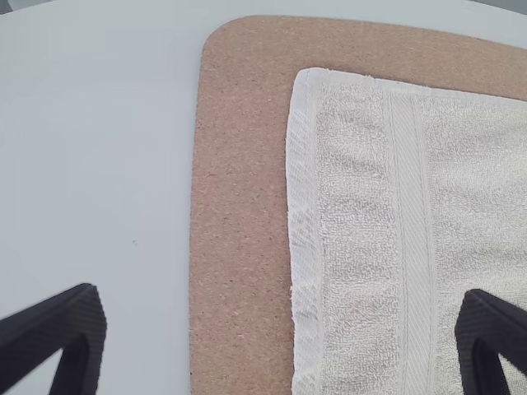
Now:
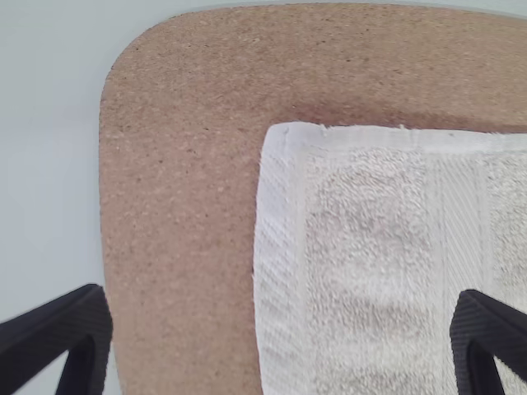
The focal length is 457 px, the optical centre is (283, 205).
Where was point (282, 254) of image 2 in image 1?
[302, 129]
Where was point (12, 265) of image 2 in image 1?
[125, 134]
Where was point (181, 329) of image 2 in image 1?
[239, 167]
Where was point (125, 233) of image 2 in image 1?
[211, 116]
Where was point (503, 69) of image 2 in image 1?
[434, 57]
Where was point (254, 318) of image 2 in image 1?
[284, 163]
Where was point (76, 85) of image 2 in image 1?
[185, 43]
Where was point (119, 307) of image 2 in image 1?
[201, 155]
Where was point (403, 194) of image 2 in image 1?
[369, 108]
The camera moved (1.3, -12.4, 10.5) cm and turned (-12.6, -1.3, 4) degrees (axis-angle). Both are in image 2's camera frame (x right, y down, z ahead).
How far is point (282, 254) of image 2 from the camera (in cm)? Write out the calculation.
In image 1: (302, 129)
Lens distortion: small
With the camera's turn undone = (302, 129) rotated by (12.6, 1.3, -4) degrees = (305, 18)
Parallax in y = 18 − 254 = -236 px
Pixels from centre = 18 − 205 = -187 px
Depth = (focal length × move down − pixels from centre × move ahead) / parallax = (457 × (-12.4) − (-187) × 10.5) / (-236) = (-5666.8 − (-1963.5)) / (-236) = -3703.3 / (-236) = 15.7 cm
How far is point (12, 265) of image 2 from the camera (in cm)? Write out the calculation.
In image 1: (125, 134)
Lens distortion: too large to triangulate
Depth ≈ 15.8 cm
